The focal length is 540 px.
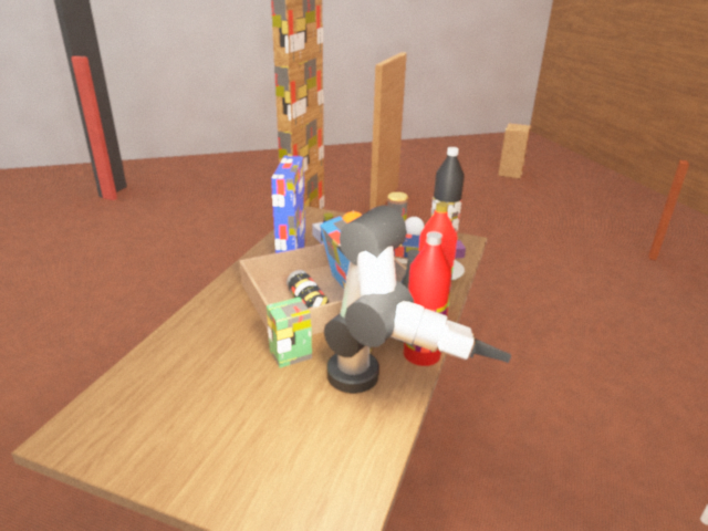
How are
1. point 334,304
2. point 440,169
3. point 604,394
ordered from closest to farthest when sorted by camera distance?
point 334,304 < point 440,169 < point 604,394

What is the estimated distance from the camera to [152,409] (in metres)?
1.091

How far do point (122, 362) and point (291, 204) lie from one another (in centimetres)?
58.4

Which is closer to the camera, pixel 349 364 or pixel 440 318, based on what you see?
pixel 440 318

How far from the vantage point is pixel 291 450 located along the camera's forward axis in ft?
3.308

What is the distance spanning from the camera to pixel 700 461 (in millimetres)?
1772

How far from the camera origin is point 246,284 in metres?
1.462

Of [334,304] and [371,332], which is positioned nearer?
[371,332]

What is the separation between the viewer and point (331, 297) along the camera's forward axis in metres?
1.461

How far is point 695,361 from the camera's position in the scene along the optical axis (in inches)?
87.49

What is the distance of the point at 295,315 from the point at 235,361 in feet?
0.633

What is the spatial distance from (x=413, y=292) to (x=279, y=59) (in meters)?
1.786

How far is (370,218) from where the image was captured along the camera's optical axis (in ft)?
3.137

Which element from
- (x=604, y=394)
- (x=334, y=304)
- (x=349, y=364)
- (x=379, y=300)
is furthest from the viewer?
(x=604, y=394)

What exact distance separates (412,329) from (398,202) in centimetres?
90.3

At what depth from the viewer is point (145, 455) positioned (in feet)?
3.257

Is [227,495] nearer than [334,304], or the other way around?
[227,495]

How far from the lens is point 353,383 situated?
112.5 cm

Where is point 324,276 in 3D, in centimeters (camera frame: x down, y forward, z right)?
(3.0, 155.6, -8.5)

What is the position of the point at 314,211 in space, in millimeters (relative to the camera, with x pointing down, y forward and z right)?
(-194, 1953, -142)

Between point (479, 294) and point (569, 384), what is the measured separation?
0.667 m

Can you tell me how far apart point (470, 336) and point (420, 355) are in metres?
0.337

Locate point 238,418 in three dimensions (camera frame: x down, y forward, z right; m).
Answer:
(0.306, 1.075, -0.231)
